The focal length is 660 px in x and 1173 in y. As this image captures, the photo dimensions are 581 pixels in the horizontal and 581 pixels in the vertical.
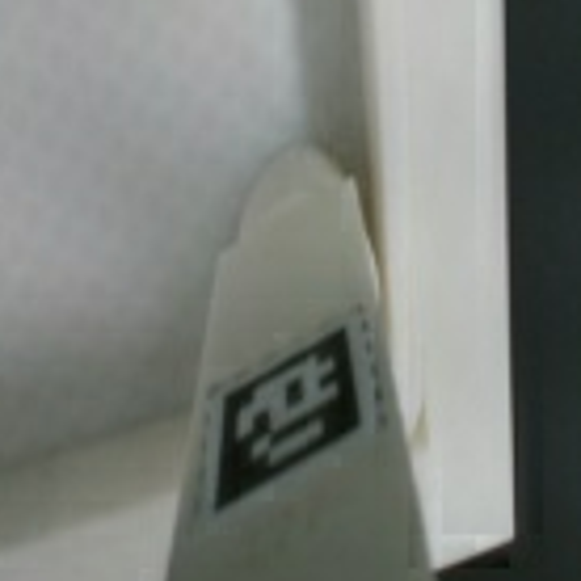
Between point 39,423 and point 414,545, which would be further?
point 39,423

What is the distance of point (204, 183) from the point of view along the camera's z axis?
17.2cm

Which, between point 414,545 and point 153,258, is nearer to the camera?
point 414,545

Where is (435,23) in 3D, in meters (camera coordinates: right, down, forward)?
(0.031, -0.032, 0.141)

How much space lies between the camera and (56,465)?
179 millimetres

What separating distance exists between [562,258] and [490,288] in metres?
0.042

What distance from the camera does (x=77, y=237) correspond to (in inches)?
6.83

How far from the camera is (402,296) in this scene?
0.502ft

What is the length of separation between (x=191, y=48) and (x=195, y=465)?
83mm

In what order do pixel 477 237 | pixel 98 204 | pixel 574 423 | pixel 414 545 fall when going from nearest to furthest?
1. pixel 414 545
2. pixel 477 237
3. pixel 98 204
4. pixel 574 423

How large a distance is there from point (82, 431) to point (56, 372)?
0.037 ft

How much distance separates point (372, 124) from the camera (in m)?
0.155

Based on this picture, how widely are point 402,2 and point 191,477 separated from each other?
2.97 inches

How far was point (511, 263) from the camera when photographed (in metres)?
0.183

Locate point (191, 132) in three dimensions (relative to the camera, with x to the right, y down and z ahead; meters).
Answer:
(-0.025, -0.022, 0.170)

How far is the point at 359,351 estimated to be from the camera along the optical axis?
10.4cm

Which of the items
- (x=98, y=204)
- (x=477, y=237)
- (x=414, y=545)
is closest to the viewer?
(x=414, y=545)

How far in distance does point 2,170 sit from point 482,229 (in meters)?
0.117

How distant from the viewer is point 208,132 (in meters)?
0.170

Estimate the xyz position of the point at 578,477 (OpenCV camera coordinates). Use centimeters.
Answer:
(8.7, 3.2, 19.7)

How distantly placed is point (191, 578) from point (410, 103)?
0.084m

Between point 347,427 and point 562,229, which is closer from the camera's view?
point 347,427

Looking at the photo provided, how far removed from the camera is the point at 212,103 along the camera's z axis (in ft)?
0.553
